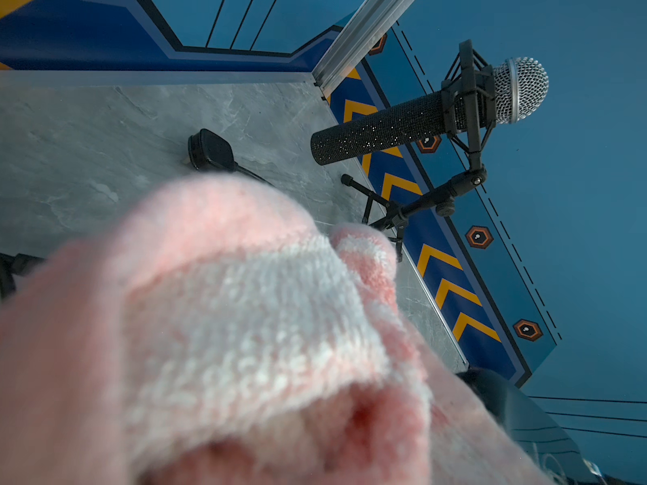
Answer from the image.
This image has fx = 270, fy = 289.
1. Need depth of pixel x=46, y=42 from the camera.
Somewhere near 245 millimetres.
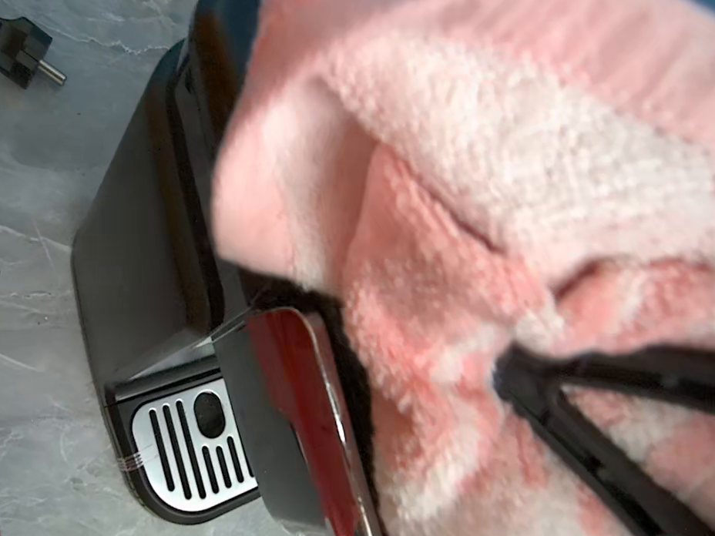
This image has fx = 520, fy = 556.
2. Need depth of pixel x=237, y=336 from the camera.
Somewhere near 167 millimetres.
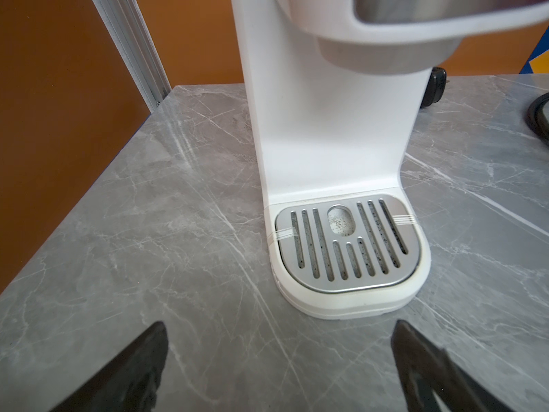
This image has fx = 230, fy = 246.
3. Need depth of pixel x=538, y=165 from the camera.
Somewhere near 220 millimetres.
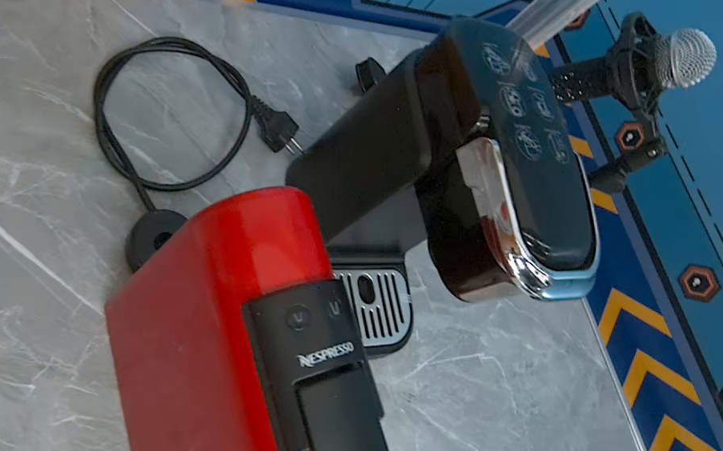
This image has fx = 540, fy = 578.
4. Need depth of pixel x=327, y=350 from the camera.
Somewhere near 268 millimetres.
